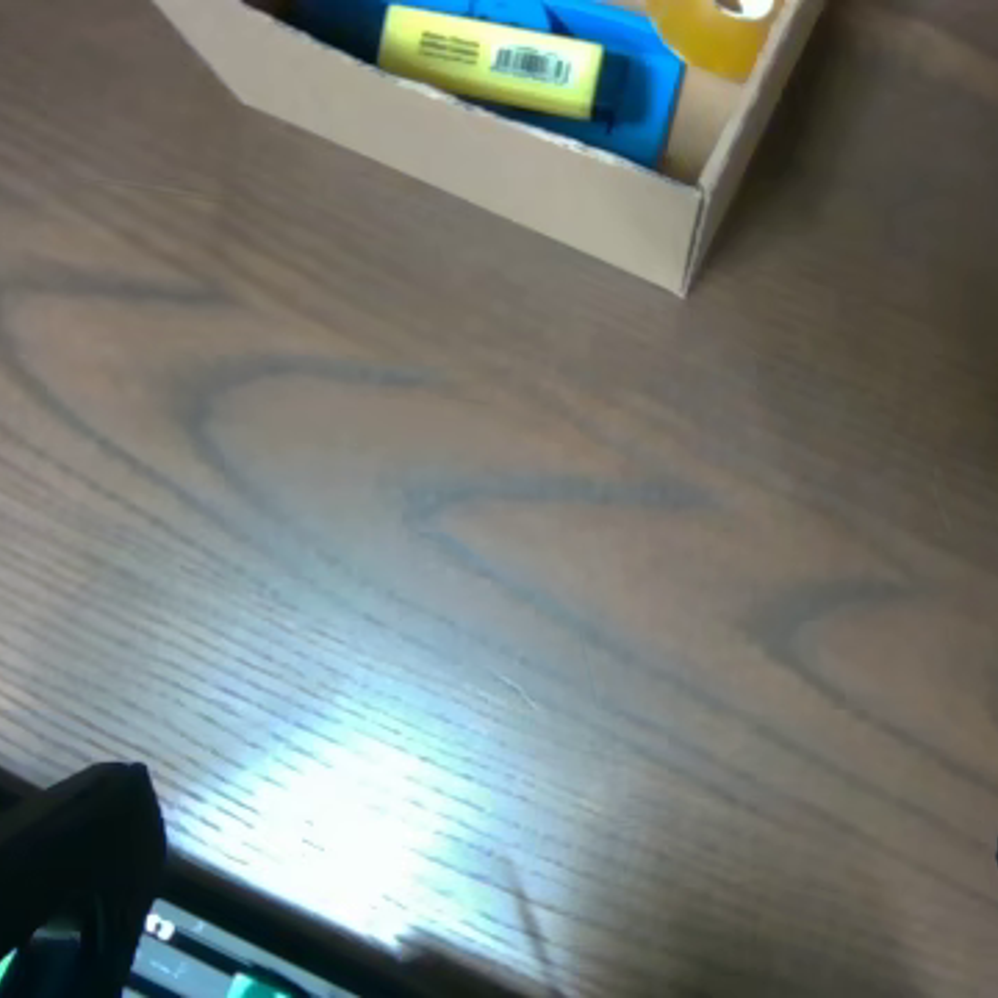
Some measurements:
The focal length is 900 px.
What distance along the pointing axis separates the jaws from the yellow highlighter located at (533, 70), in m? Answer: 0.26
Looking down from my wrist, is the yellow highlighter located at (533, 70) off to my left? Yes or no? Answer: yes
